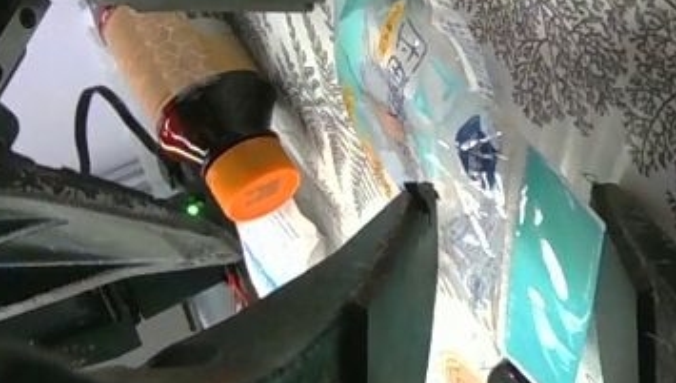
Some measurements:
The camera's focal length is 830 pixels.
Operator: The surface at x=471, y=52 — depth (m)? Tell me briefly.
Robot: From the lens, the surface at x=471, y=52 is about 0.17 metres away.
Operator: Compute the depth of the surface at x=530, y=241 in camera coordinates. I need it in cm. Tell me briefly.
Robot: Measured from the camera, the surface at x=530, y=241 is 17 centimetres away.
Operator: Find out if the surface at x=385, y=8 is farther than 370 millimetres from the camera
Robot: Nope.
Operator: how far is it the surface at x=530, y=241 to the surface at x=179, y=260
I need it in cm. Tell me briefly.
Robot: The straight-line distance between the surface at x=530, y=241 and the surface at x=179, y=260 is 8 centimetres.
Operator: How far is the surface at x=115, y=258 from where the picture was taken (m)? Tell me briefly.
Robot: Seen from the camera, the surface at x=115, y=258 lies at a depth of 0.20 metres.
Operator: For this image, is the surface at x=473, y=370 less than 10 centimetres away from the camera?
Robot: Nope.
